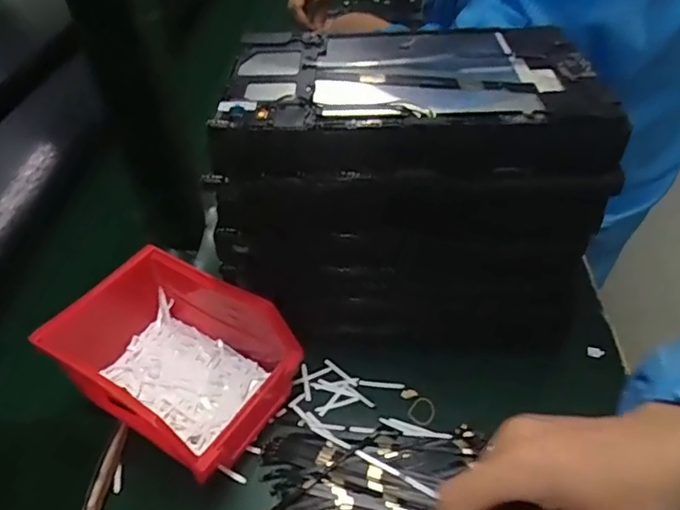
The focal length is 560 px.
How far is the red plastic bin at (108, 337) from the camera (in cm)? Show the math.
Endpoints: (93, 287), (265, 426)
Actual size: about 15.1 cm
Size in pixels = sqrt((265 - 93)^2 + (426 - 287)^2) = 221 px
Depth = focal length * actual size / size in pixels = 560 * 15.1 / 221 = 38.3 cm
